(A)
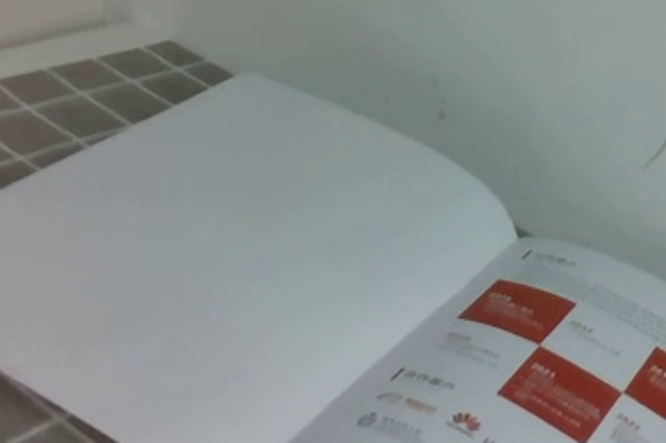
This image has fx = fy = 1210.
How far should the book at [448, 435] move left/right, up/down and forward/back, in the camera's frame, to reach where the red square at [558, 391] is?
5.2 centimetres right, 1.2 centimetres up, 4.7 centimetres forward
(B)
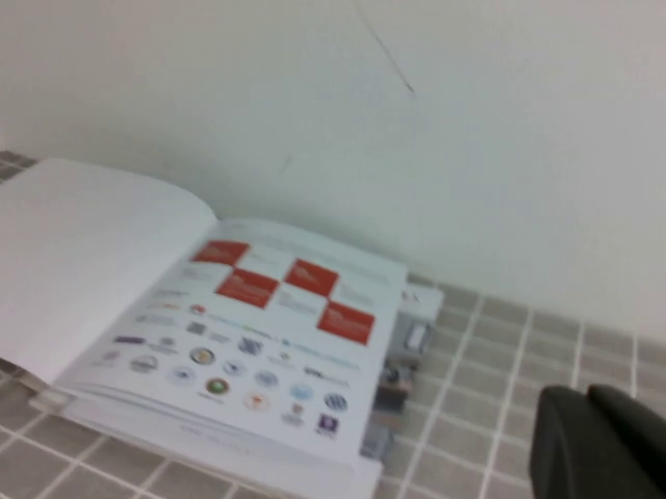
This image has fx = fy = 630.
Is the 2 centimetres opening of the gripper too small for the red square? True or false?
true
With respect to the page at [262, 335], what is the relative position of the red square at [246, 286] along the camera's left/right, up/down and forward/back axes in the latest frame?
2.1 centimetres left, 3.8 centimetres up, 5.4 centimetres forward
